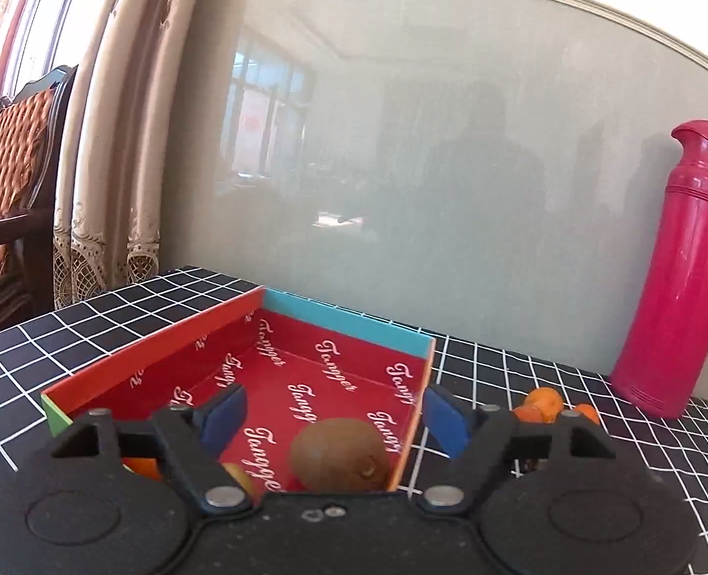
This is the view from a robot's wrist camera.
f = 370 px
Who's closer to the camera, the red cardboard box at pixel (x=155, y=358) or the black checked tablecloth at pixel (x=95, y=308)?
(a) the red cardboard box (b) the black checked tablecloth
(a)
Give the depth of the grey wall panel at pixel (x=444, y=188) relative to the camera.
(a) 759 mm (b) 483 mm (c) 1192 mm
(b)
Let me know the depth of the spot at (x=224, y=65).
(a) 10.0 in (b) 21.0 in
(b)
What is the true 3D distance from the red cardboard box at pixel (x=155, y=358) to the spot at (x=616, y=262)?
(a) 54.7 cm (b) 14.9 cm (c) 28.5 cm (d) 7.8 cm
(a)
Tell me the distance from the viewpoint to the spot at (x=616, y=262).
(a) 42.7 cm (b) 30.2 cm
(a)
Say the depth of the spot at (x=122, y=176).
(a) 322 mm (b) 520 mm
(b)
